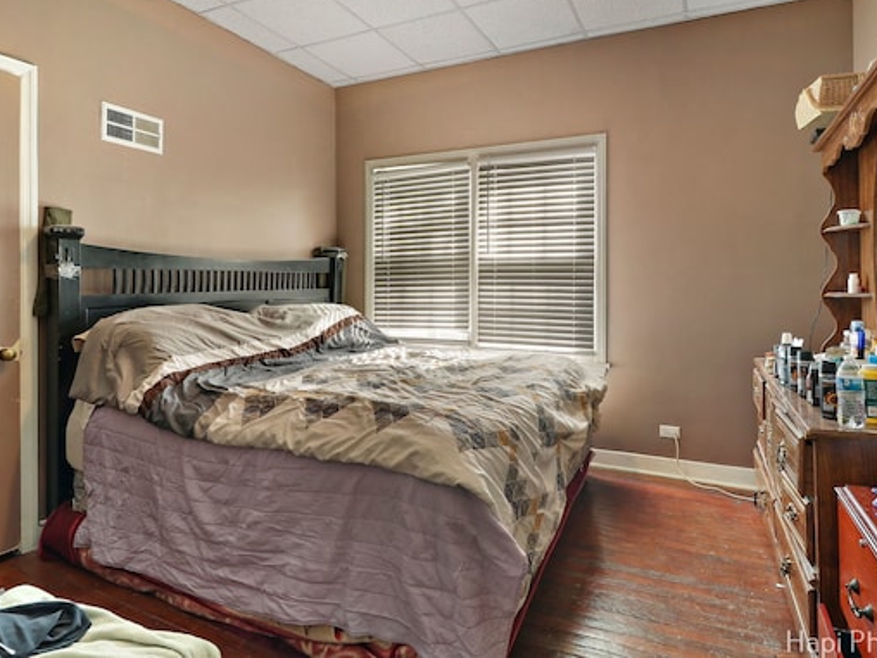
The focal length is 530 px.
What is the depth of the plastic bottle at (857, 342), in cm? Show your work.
Endpoints: (856, 320), (856, 358)
True size ≈ 14.4 cm
Size in the image = 358 - 320 = 38 px
Depth = focal length · true size / size in the image = 530 · 14.4 / 38 = 200.8 cm
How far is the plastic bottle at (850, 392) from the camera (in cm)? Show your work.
Endpoints: (849, 356), (851, 428)
True size ≈ 20.4 cm
Size in the image = √((851 - 849)² + (428 - 356)²) = 72 px
Depth = focal length · true size / size in the image = 530 · 20.4 / 72 = 150.2 cm
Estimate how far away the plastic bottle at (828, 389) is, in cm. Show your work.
Endpoints: (828, 359), (827, 418)
True size ≈ 18.1 cm
Size in the image = √((828 - 827)² + (418 - 359)²) = 59 px
Depth = focal length · true size / size in the image = 530 · 18.1 / 59 = 162.6 cm
